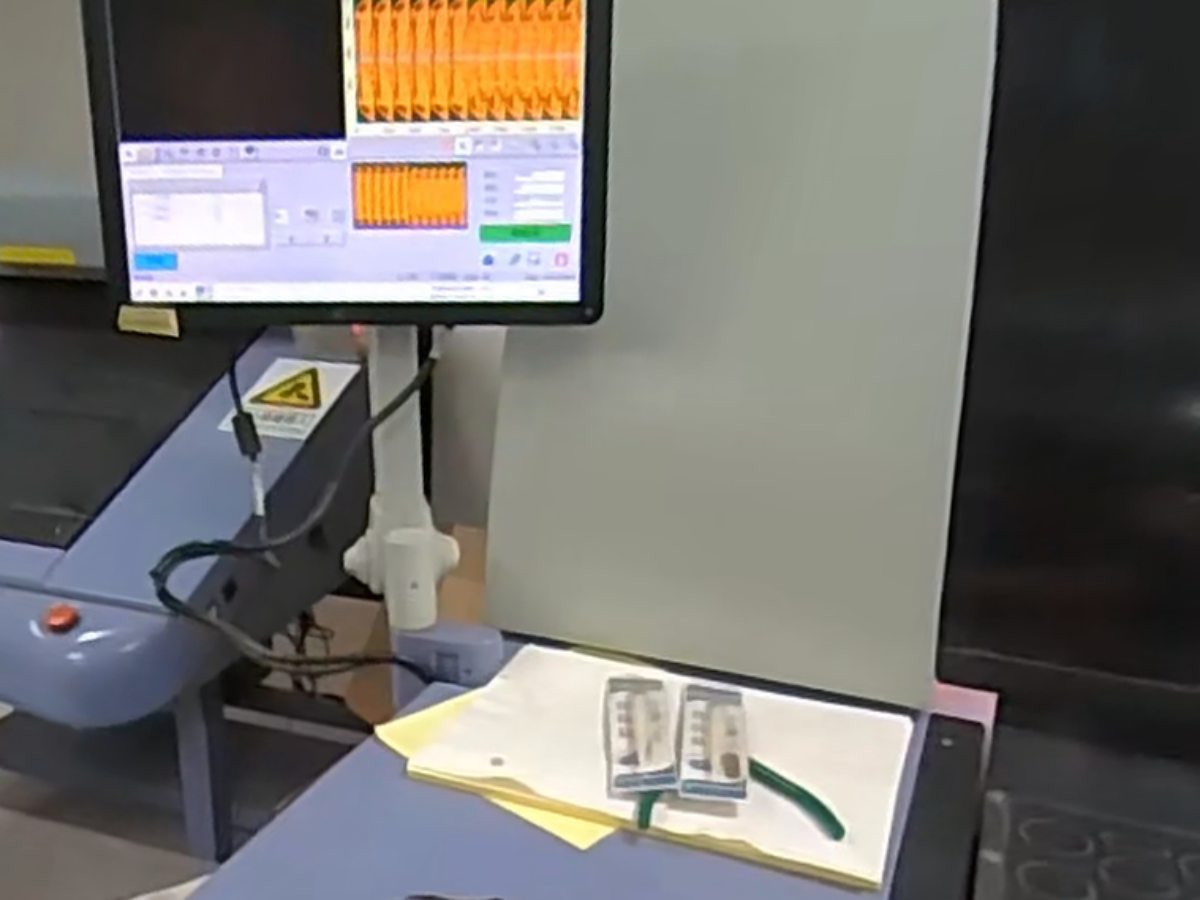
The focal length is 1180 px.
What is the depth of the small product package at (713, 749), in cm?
84.5
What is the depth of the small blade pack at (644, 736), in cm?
85.1
